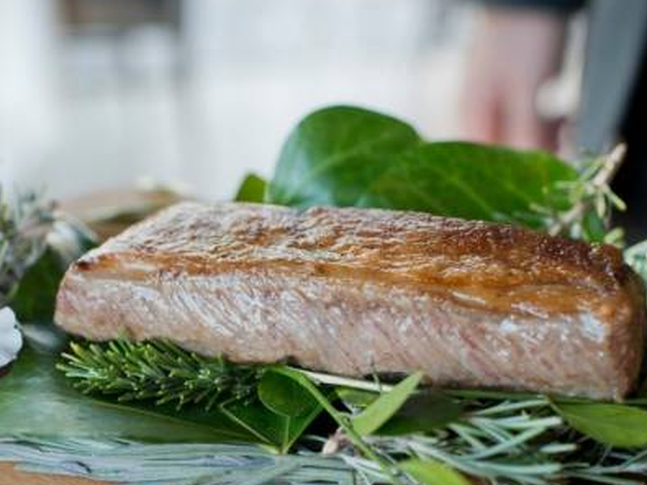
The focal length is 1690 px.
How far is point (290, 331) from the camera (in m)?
0.420
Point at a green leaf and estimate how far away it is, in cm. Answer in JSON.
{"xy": [71, 413], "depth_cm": 41.1}
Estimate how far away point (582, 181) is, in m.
0.481
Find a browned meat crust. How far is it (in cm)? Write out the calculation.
Position in the image: (366, 297)
Edge pixels: (71, 267), (641, 321)
Apparent span = sqrt((641 - 71)^2 + (321 - 267)^2) = 573 px
Physical span: about 14.1 cm
Distance = focal length * physical span / apparent span = 1690 * 14.1 / 573 = 41.6 cm
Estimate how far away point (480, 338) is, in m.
0.403
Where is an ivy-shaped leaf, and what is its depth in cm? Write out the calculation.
Position in the image: (470, 182)
Edge pixels: (374, 182), (575, 177)
Apparent span = sqrt((575 - 374)^2 + (182 - 177)^2) = 201 px
Physical span: about 5.8 cm
Distance = focal length * physical span / apparent span = 1690 * 5.8 / 201 = 48.8 cm
